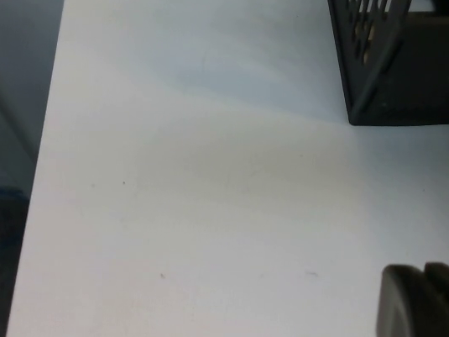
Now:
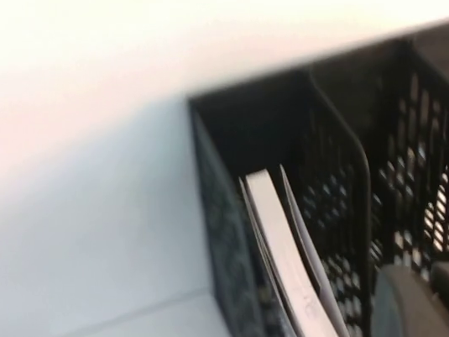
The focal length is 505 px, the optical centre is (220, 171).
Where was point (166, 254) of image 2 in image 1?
out of view
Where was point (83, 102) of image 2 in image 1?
out of view
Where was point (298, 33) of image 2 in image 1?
out of view
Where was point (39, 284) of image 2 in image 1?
out of view
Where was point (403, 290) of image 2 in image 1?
on the gripper
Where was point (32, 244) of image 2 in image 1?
out of view
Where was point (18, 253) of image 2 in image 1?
out of view
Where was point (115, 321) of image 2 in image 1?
out of view
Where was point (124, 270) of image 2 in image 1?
out of view
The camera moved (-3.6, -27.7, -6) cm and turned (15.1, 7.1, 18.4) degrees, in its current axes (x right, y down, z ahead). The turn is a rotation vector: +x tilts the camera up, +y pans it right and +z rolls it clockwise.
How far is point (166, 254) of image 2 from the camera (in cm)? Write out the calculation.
Same point in image 1: out of view, so can't triangulate
Depth by eye ≈ 53.5 cm
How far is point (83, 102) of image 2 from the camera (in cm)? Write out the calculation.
Same point in image 1: out of view, so can't triangulate
Depth by eye ≈ 37.2 cm
